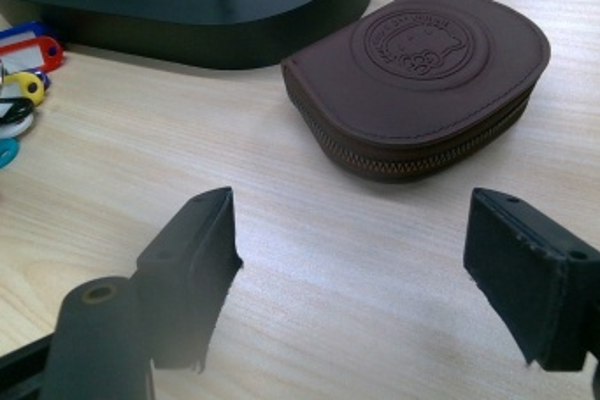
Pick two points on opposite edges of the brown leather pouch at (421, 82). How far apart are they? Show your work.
True size: about 10.8 cm
Edge pixels: (315, 138), (531, 25)
Size in pixels = sqrt((531 - 315)^2 + (138 - 25)^2) = 244 px
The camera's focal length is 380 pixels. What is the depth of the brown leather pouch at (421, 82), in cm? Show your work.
Distance from the camera = focal length * true size / size in pixels = 380 * 10.8 / 244 = 16.8 cm
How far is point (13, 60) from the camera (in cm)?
23.7
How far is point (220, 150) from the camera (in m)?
0.185
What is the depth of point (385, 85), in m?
0.156
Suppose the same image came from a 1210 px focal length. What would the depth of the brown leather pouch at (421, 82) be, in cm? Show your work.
Distance from the camera = focal length * true size / size in pixels = 1210 * 10.8 / 244 = 53.6 cm
